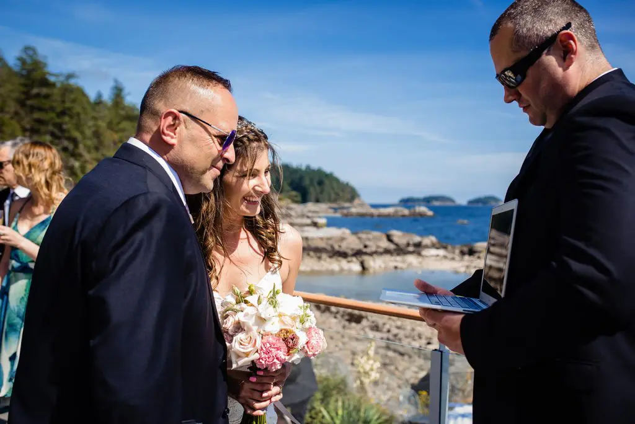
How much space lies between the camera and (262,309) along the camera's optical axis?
7.30 ft

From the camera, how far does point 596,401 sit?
4.81 feet

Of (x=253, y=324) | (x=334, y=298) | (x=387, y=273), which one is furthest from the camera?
(x=387, y=273)

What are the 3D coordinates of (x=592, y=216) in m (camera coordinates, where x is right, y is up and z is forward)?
(0.73, -0.01, 1.40)

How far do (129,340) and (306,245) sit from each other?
44908 mm

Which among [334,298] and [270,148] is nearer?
[270,148]

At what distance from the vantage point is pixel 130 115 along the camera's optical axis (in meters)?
73.3

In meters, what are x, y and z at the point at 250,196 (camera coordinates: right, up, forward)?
(-0.37, 0.08, 2.94)

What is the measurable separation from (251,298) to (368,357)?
169 centimetres

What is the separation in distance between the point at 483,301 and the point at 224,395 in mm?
987

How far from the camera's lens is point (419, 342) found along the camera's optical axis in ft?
44.6

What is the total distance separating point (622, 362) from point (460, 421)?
1.94 metres

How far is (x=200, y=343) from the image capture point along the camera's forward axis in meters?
1.70

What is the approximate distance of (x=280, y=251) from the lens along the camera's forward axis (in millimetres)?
3066

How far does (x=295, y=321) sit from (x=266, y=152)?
1097 mm

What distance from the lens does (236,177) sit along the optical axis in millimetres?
2947

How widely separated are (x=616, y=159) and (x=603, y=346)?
520mm

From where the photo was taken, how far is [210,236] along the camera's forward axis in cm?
290

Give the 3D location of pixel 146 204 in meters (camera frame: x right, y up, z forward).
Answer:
(-0.50, 0.02, 1.54)

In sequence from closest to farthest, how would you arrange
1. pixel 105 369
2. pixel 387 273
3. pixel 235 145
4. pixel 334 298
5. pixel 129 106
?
pixel 105 369 → pixel 235 145 → pixel 334 298 → pixel 387 273 → pixel 129 106

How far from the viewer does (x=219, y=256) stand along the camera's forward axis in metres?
2.93

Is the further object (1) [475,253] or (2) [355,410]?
(1) [475,253]

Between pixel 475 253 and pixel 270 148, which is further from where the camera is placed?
pixel 475 253
